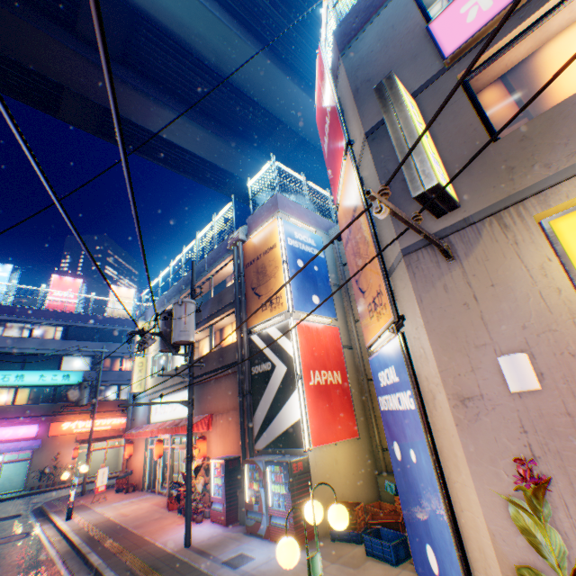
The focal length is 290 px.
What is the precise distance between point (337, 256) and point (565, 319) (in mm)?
10797

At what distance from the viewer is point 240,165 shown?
85.2 ft

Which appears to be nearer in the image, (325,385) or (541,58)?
(541,58)

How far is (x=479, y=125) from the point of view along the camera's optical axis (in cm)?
460

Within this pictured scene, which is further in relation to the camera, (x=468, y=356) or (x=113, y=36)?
(x=113, y=36)

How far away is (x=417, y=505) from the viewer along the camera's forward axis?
5316 mm

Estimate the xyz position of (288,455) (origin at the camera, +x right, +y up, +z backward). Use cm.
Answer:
(1, -555, -952)

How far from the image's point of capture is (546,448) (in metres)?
3.34

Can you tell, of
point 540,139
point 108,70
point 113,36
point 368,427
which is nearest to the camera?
point 108,70

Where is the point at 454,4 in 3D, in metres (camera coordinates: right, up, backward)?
(3.00, 5.09, -5.18)

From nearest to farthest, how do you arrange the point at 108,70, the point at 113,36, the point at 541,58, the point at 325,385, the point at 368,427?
1. the point at 108,70
2. the point at 541,58
3. the point at 325,385
4. the point at 368,427
5. the point at 113,36

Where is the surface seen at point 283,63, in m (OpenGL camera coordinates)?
(-0.35, 15.73, -20.17)

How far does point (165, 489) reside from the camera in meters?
17.7

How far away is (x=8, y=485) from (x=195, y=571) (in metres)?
30.6

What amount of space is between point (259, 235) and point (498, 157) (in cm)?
1010

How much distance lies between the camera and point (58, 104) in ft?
70.0

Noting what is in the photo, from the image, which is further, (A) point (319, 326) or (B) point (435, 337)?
(A) point (319, 326)

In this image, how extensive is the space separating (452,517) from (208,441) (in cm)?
1193

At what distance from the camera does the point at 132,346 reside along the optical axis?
109ft

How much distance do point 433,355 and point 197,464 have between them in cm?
1146

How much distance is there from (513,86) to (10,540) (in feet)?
73.0

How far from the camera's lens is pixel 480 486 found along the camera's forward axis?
3.72m

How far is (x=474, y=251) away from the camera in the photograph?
4297 mm
